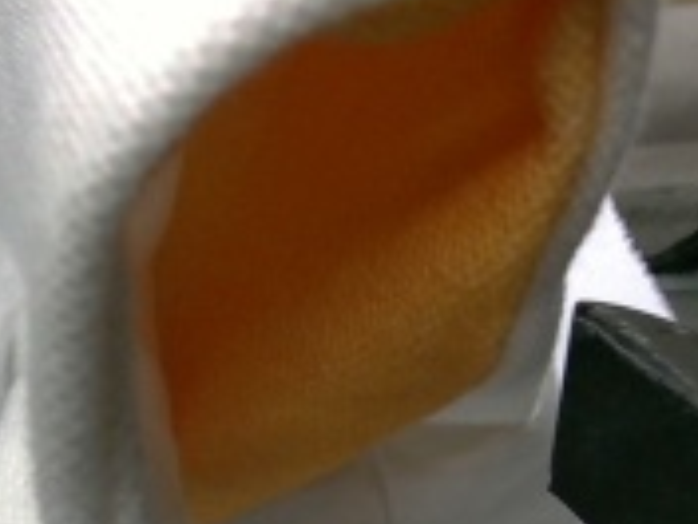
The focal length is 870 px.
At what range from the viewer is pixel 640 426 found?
8.8 cm

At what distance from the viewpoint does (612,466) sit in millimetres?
93

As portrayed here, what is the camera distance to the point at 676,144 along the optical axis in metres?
1.91

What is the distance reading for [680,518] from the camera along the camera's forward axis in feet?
0.27

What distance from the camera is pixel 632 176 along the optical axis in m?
1.81
